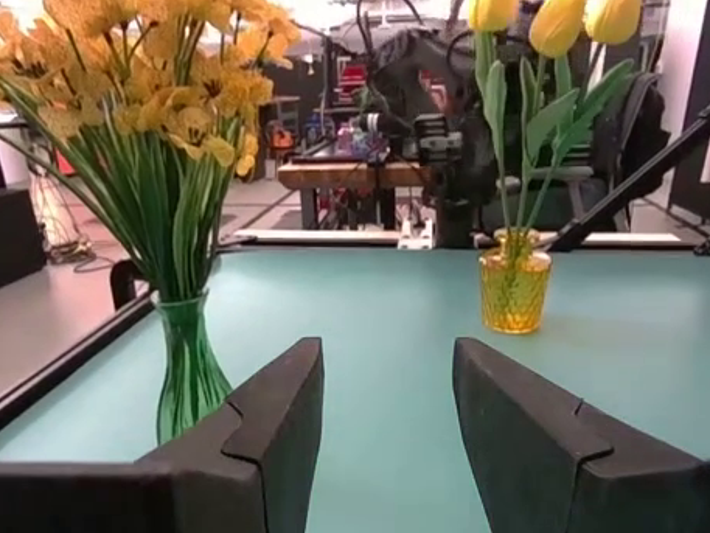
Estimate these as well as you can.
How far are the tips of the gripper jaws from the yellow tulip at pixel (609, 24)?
~37.0cm
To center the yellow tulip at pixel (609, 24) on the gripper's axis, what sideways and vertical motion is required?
17.8cm to the right / 10.4cm up
